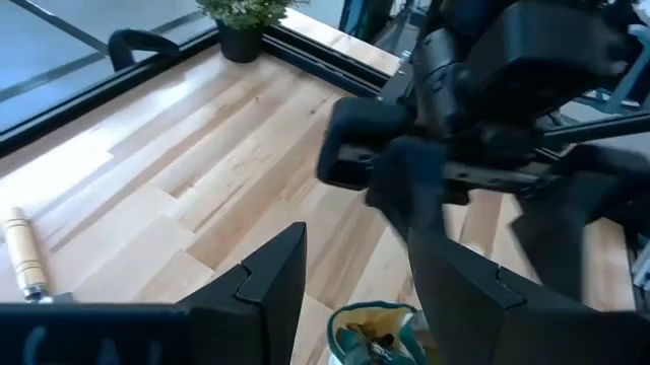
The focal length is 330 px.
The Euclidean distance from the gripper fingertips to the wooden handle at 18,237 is 37 cm.
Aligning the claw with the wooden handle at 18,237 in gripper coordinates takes 31 cm to the left and 10 cm down.
